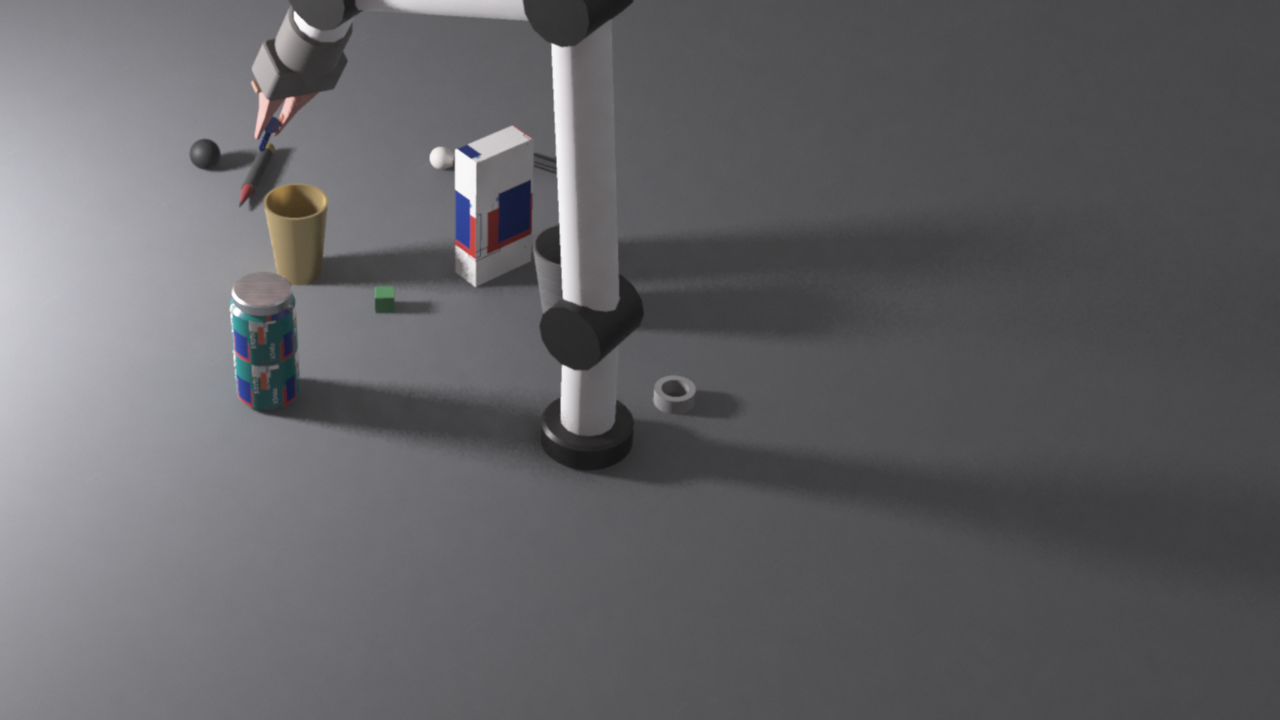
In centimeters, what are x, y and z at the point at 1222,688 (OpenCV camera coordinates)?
(59.6, 33.6, 245.8)

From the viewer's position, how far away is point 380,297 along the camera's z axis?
9.442ft

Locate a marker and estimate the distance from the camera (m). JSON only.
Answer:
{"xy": [256, 172], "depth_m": 3.088}

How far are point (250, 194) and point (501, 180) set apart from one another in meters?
0.379

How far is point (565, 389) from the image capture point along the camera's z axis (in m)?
2.653

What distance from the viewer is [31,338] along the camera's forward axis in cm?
282.2

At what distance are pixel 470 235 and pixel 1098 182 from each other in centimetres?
86.8

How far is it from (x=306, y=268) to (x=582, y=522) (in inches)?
21.20

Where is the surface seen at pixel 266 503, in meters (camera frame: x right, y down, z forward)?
(-0.406, 0.156, 2.613)

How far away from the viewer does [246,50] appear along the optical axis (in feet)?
11.010

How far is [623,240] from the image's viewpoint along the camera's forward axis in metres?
3.036

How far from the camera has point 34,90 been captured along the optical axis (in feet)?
10.658

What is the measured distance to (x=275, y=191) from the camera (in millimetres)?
2903

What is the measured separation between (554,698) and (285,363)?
546 mm

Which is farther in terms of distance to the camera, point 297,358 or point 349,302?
point 349,302

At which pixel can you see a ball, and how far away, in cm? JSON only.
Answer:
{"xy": [205, 154], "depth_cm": 309.0}

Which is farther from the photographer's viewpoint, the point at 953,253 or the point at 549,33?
the point at 953,253

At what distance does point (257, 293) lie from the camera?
2660mm

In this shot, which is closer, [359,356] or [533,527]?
[533,527]
